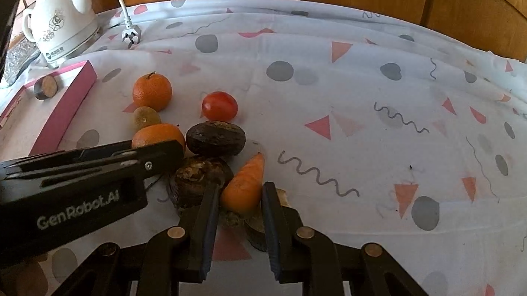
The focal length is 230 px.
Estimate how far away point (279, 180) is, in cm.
15.7
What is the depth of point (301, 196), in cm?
14.6
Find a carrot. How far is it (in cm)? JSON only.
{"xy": [241, 196], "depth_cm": 11.1}
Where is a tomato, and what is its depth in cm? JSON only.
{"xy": [218, 105], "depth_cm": 18.6}
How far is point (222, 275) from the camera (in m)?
0.113
